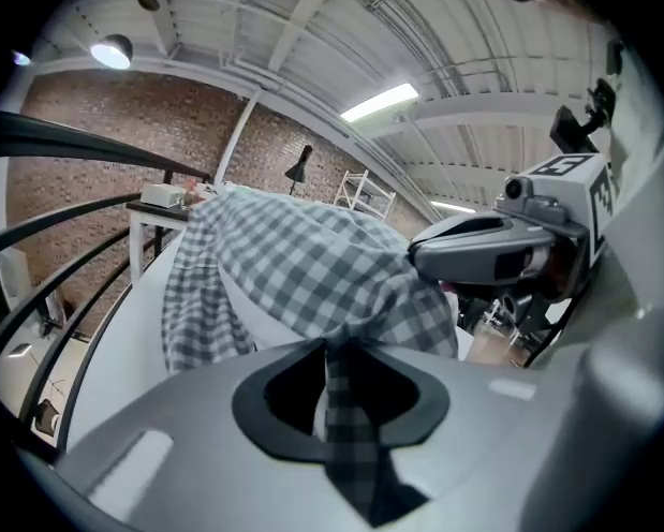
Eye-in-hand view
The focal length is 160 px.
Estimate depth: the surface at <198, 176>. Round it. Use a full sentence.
Along the camera's viewing axis, the surface at <198, 176> is 59in out.
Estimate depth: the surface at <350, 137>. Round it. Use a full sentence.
Along the camera's viewing axis, the surface at <350, 137> is 110in out.
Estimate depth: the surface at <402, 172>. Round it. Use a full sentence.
Along the camera's viewing axis, the surface at <402, 172> is 124in out.
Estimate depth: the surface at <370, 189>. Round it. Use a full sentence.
Along the camera's viewing axis, the surface at <370, 189> is 124in out.
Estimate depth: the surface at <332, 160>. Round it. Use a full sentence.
Along the camera's viewing axis, the surface at <332, 160> is 113in out.
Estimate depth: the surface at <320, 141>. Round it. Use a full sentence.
Along the camera's viewing axis, the surface at <320, 141> is 102in out.
